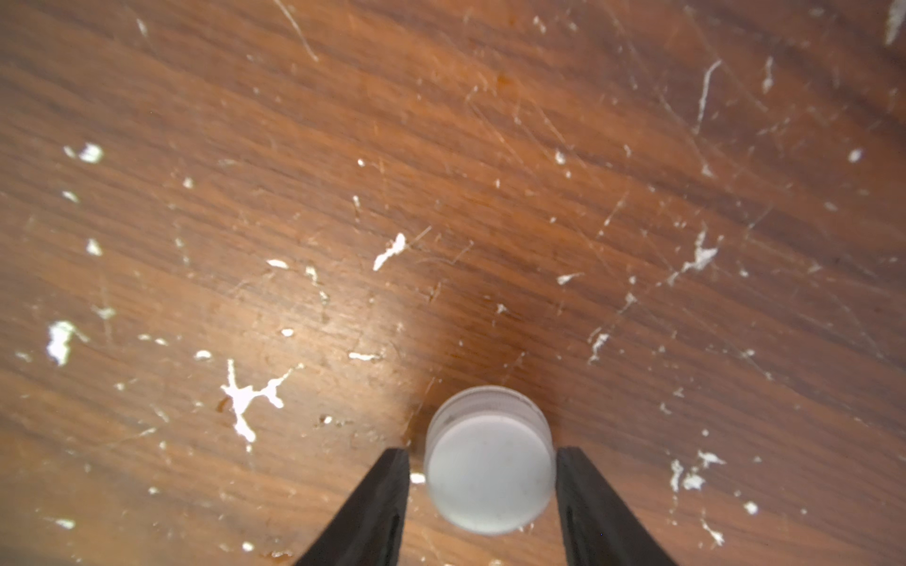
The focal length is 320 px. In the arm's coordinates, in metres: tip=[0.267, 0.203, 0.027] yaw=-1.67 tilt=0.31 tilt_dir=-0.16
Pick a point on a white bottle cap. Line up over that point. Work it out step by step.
White bottle cap: pixel (489, 445)
Spot straight below the gripper: (470, 466)
Error right in the picture ≈ 0.005 m
Error up in the picture ≈ 0.012 m
Picture right, in the arm's axes = (cos(yaw), sin(yaw)) = (cos(-1.67), sin(-1.67)) = (-0.099, -0.995)
Picture up, in the arm's axes = (-sin(yaw), cos(yaw)) = (0.995, -0.099)
Move = error right * picture right + error up * picture up = 0.005 * (-0.099, -0.995) + 0.012 * (0.995, -0.099) = (0.011, -0.006) m
Goal = tip + move = (0.267, 0.203) + (0.011, -0.006) = (0.278, 0.197) m
Length of the move = sqrt(0.011^2 + (-0.006)^2) = 0.013 m
Lined up to begin with (within 0.02 m)? 0.013 < 0.02, so yes
